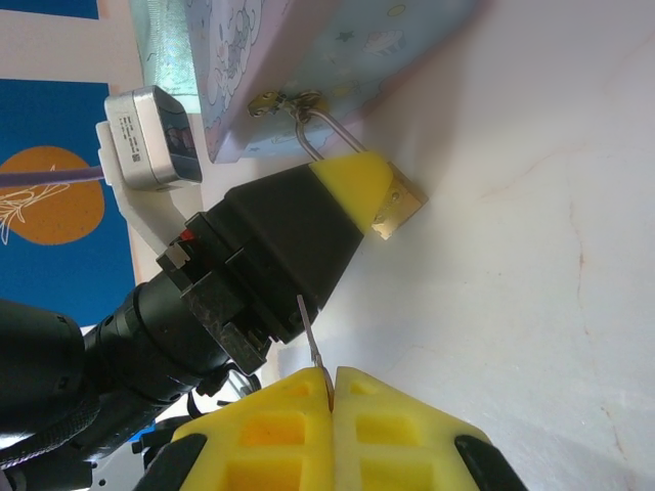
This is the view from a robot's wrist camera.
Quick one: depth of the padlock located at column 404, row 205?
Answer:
18 centimeters
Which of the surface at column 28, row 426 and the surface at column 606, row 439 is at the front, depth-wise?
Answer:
the surface at column 606, row 439
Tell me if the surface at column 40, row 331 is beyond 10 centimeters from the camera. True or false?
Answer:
true
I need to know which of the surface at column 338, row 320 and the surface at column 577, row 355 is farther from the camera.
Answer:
the surface at column 338, row 320
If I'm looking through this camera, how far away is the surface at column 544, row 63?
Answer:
13 centimeters
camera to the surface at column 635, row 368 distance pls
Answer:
11 centimeters
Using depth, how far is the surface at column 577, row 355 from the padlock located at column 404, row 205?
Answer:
9 centimeters
